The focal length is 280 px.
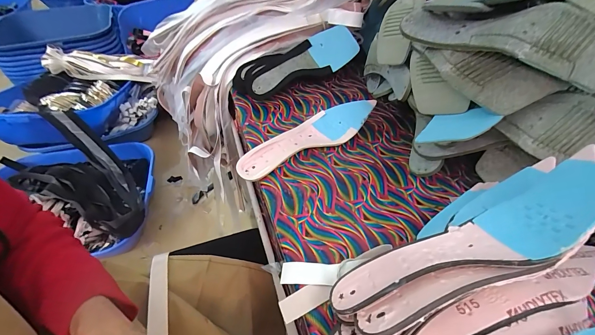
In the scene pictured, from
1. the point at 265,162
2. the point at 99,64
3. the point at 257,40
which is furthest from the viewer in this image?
the point at 99,64

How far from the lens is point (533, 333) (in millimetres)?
246

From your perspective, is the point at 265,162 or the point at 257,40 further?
the point at 257,40

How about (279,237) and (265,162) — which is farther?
(265,162)

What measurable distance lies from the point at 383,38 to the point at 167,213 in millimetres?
1106

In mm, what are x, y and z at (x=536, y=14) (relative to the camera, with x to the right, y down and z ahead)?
(239, -153, 276)

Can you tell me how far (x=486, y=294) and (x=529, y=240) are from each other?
0.085m

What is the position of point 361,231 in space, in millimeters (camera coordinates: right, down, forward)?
(81, 81, 350)

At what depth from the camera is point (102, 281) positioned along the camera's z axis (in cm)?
27.5

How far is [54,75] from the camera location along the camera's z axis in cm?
148.2

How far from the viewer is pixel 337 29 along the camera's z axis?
541 millimetres

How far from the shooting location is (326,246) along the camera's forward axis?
1.090 ft

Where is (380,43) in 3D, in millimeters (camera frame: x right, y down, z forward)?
(140, -208, 462)

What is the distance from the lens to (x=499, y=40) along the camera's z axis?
0.924ft

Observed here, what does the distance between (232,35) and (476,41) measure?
1.431 ft

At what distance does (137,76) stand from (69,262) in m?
1.399

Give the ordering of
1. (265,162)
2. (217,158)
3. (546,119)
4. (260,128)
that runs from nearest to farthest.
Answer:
1. (546,119)
2. (265,162)
3. (260,128)
4. (217,158)

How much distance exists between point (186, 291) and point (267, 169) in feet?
0.712

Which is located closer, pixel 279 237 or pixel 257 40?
pixel 279 237

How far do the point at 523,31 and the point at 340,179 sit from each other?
258mm

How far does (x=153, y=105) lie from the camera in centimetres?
138.0

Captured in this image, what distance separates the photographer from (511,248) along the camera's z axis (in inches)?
8.40

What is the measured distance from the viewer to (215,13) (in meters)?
0.574
